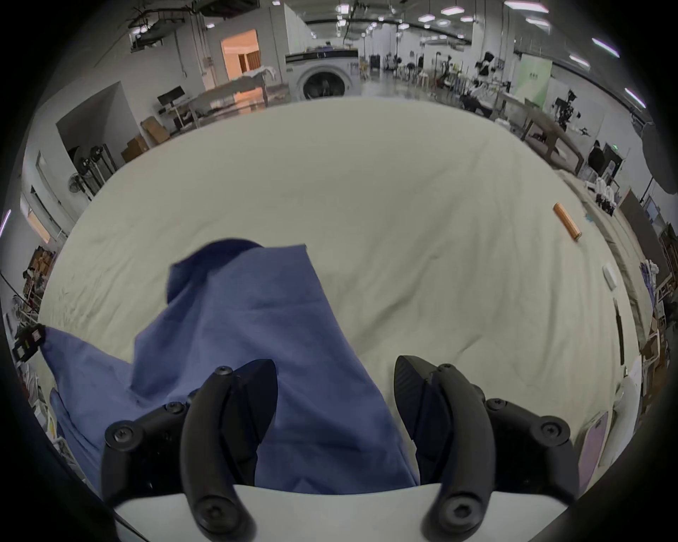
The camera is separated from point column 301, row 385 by 14.7 cm.
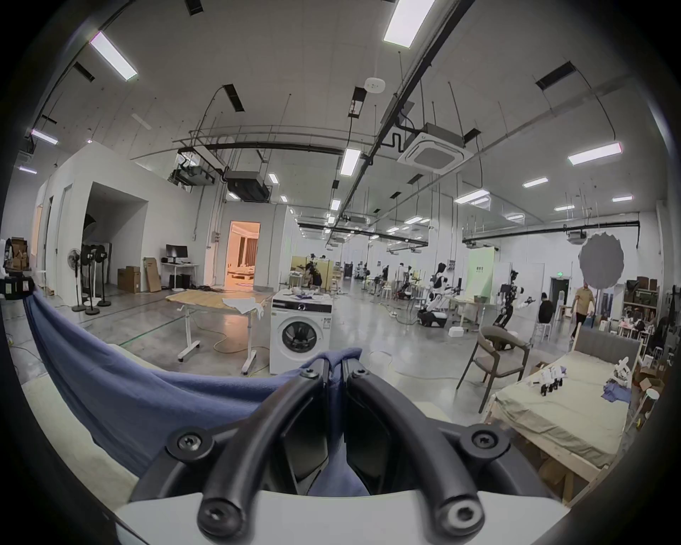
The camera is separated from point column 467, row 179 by 654.7 cm.
